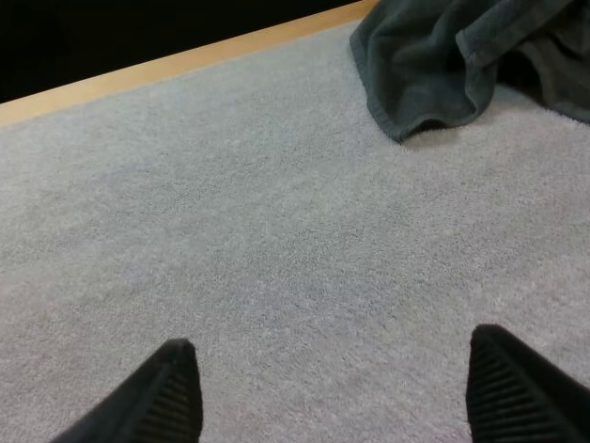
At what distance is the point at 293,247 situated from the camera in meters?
0.438

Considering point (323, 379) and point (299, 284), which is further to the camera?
point (299, 284)

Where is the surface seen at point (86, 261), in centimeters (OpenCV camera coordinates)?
(-16.2, 3.1, 45.3)

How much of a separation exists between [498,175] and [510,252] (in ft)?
0.280

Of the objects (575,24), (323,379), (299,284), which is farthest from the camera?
(575,24)

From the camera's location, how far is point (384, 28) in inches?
23.00

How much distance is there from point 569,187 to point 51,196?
43.7 cm

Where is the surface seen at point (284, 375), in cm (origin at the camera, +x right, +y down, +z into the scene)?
(-0.7, 9.7, 35.9)

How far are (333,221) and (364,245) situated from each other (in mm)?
36

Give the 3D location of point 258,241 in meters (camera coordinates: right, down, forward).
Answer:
(-0.028, 0.015, 0.448)

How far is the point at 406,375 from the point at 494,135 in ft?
0.834

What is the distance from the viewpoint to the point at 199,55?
67.0cm

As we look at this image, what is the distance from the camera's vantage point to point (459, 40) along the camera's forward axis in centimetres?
52.9

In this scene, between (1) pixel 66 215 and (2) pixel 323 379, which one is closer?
(2) pixel 323 379

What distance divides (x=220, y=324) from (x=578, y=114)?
36.0 centimetres

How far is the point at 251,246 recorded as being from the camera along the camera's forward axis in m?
0.444

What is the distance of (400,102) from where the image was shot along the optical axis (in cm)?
54.2

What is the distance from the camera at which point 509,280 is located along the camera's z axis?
0.392 m

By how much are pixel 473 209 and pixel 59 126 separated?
1.367ft

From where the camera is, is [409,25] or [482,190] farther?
[409,25]

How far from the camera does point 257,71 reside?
629mm

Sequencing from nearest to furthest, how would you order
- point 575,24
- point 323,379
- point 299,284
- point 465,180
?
point 323,379, point 299,284, point 465,180, point 575,24

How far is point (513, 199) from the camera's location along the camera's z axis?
447 mm
